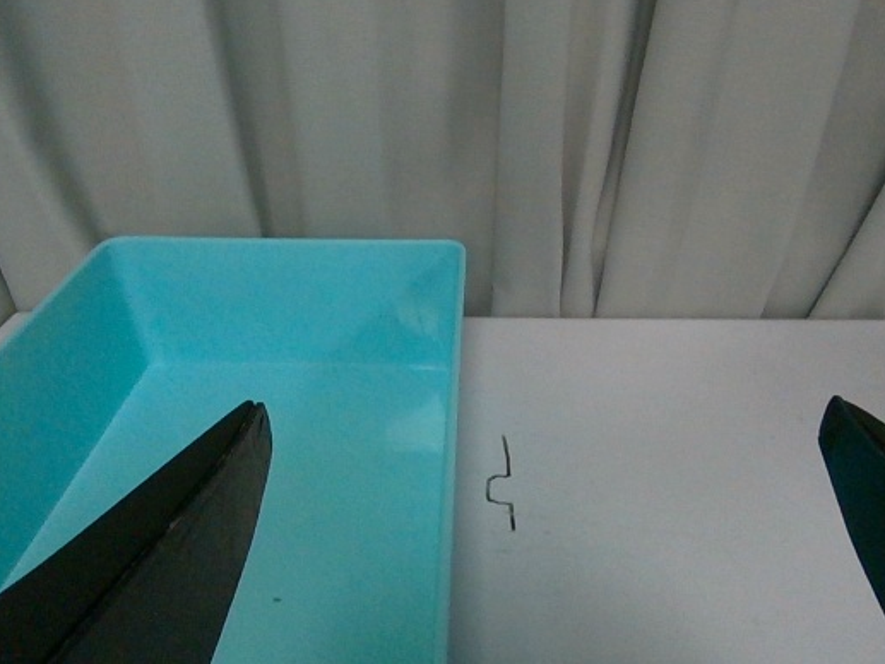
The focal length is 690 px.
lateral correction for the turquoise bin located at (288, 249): left
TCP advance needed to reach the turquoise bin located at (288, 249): 32 centimeters
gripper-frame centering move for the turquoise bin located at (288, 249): 13 centimeters to the left, 15 centimeters down
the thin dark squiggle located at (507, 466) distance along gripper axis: 23 centimeters
